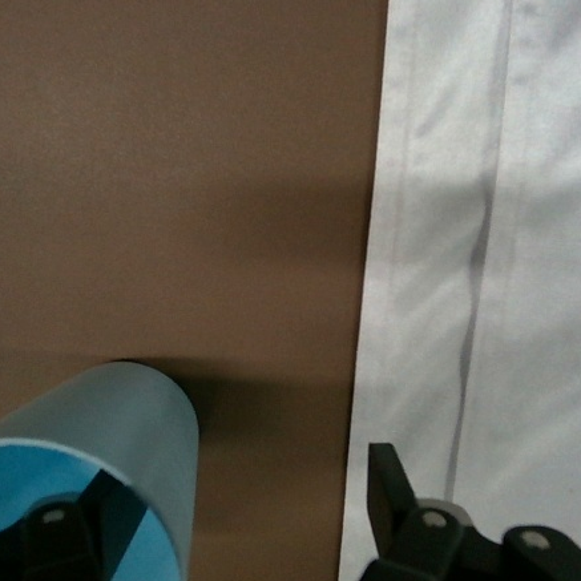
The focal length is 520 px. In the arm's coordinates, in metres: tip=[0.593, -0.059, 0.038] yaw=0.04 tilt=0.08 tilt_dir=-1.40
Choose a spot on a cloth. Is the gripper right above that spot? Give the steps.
Cloth: at (535, 350)
Where the gripper would land: (263, 420)
Offset right in the image ~ 0.107 m
Offset up in the image ~ 0.027 m
Image right, in the arm's axes = (cos(yaw), sin(yaw)) = (cos(0.04), sin(0.04)) = (0.999, 0.040)
Image up, in the arm's axes = (-sin(yaw), cos(yaw)) = (-0.040, 0.999)
Move = offset right * image right + offset up * image up = 0.107 * (0.999, 0.040) + 0.027 * (-0.040, 0.999) = (0.106, 0.031) m
Target = tip + move = (0.593, -0.059) + (0.106, 0.031) = (0.699, -0.028) m
Length of the move = sqrt(0.106**2 + 0.031**2) = 0.110 m
Lined up (within 0.02 m)? 0.110 >= 0.02, so no
